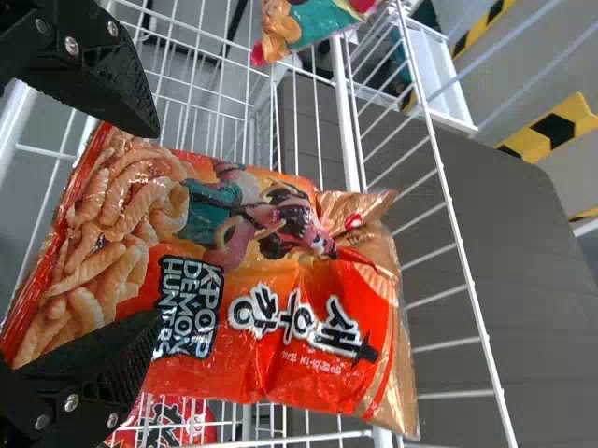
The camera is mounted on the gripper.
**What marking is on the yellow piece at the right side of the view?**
Black slanted hazard stripes

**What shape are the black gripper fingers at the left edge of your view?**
Tapered, wedge-like

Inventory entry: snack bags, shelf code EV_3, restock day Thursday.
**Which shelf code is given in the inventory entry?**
EV_3

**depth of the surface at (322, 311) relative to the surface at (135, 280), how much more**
My estimate is 2.7 centimetres.

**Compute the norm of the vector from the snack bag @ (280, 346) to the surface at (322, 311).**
~3.0 centimetres

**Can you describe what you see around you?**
A shiny orange and red snack bag with Korean lettering and a picture of twisted snacks is close to my black gripper fingers. White wire baskets are around and below it, with parts of other colorful packages at the top and bottom. A dark grey surface and yellow-and-black markings are visible on the right.

